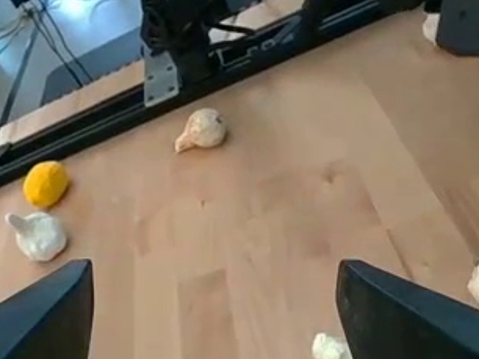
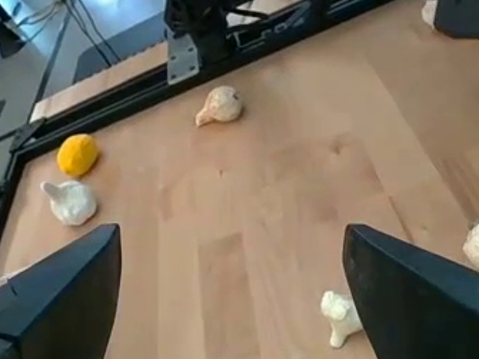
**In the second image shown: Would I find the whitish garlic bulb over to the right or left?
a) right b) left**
b

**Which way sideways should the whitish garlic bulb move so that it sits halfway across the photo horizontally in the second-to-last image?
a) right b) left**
a

